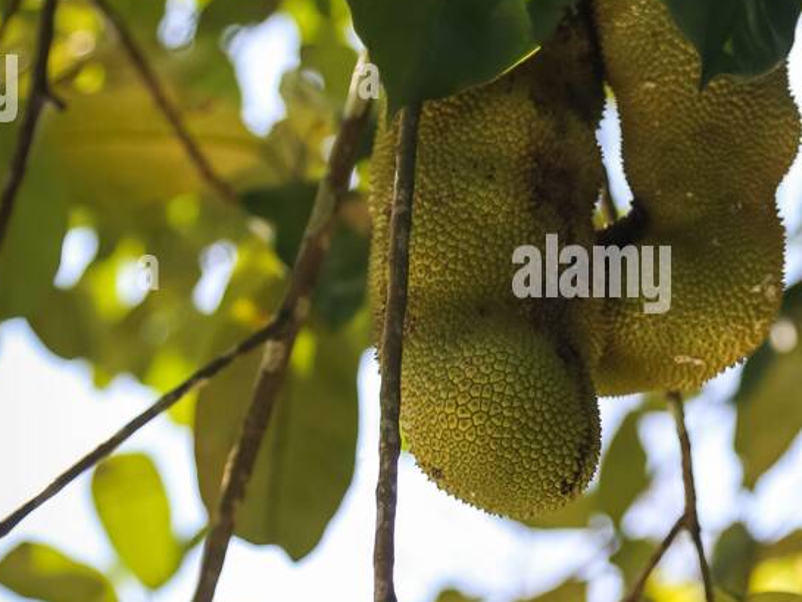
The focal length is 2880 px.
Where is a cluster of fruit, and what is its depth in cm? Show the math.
Location: (554, 181)
Edges: (443, 489), (689, 47)
Span in the image = √((689 - 443)² + (489 - 47)²) = 506 px
Real span ≈ 20.2 cm
Distance = focal length × real span / span in the image = 2880 × 20.2 / 506 = 115.0 cm
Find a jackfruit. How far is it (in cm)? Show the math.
Location: (464, 275)
Edges: (489, 510), (505, 75)
Span in the image = √((505 - 489)² + (510 - 75)²) = 435 px
Real span ≈ 16.8 cm
Distance = focal length × real span / span in the image = 2880 × 16.8 / 435 = 111.2 cm
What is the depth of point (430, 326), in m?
1.115
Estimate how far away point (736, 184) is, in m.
1.175
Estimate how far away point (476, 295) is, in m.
1.113
